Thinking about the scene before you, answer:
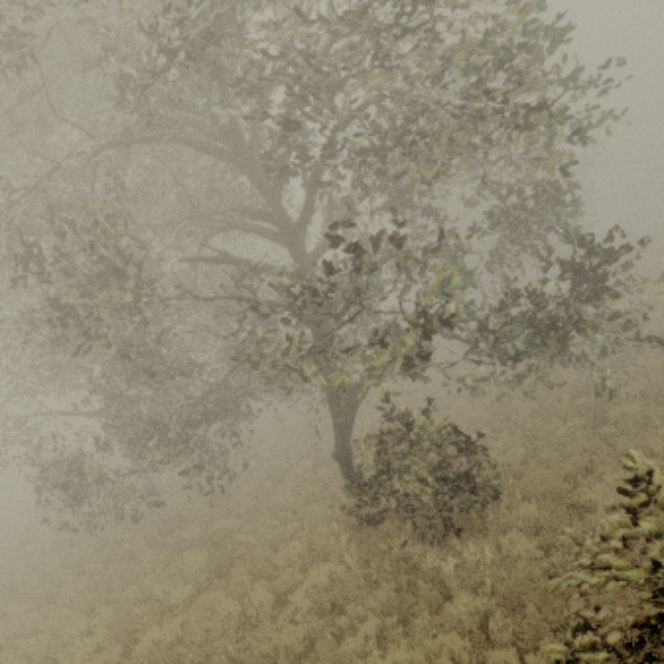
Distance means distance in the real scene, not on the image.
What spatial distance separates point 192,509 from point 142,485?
3181 mm

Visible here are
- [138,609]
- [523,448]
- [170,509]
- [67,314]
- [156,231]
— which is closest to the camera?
[67,314]

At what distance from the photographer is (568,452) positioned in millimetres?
12879

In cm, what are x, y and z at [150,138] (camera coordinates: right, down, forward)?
(-360, -367, 1256)

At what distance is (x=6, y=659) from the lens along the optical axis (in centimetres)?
1052

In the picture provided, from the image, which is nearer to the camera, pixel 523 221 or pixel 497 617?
pixel 497 617

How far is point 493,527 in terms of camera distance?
10896 millimetres

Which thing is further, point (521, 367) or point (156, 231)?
point (521, 367)

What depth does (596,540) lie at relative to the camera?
5.80 meters

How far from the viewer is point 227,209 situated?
1447 centimetres

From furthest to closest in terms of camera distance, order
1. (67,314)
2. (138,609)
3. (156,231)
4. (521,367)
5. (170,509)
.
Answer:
(521,367) → (170,509) → (156,231) → (138,609) → (67,314)

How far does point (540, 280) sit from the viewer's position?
41.7 ft

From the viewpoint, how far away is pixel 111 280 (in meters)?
9.98

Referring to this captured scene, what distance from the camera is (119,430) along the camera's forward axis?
15.5 meters

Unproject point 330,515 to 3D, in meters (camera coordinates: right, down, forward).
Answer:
(-0.07, 3.91, 13.05)

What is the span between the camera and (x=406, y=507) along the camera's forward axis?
12.1m

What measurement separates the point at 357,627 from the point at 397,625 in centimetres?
57

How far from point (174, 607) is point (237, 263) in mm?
7012

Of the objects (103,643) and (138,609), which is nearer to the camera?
(103,643)

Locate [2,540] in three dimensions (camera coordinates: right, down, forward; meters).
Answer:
(-12.12, 7.68, 20.68)

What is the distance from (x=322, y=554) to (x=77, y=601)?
5.43 m

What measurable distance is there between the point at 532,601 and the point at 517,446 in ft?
21.2

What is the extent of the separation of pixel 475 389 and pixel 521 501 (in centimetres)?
287
